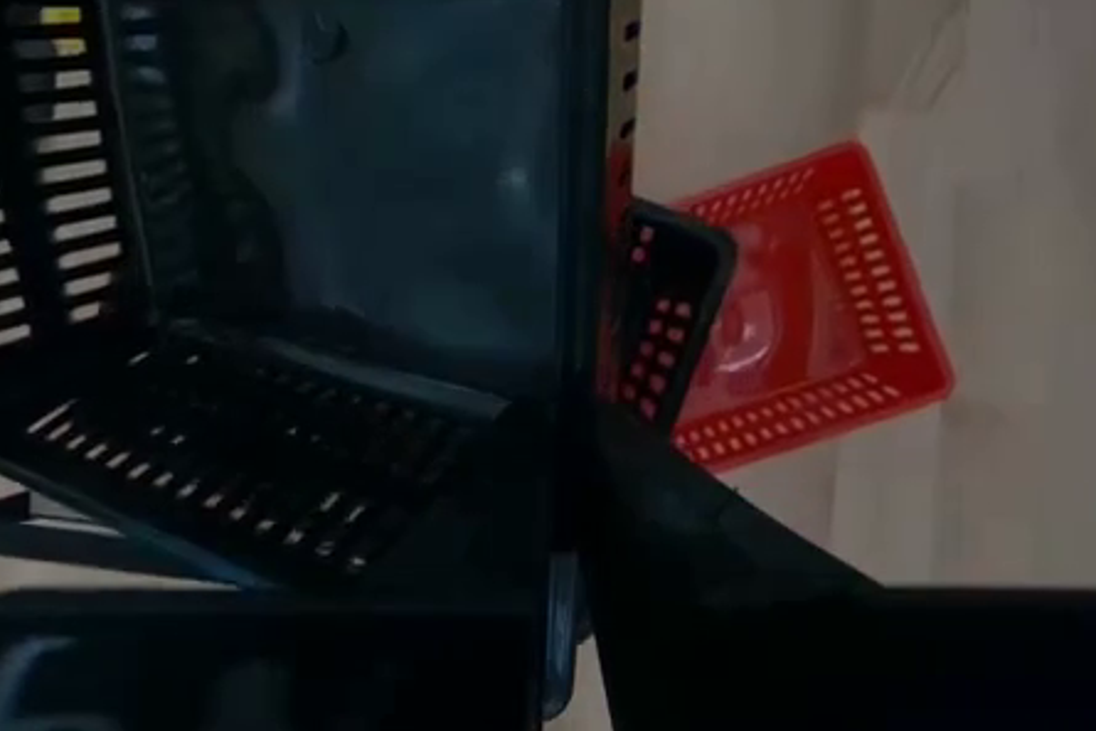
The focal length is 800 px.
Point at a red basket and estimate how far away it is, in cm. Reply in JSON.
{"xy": [823, 360], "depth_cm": 38.4}
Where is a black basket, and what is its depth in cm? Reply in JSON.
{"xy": [232, 82], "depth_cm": 18.6}
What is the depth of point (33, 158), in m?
0.19
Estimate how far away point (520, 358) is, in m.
0.18
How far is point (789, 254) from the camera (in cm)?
38.7
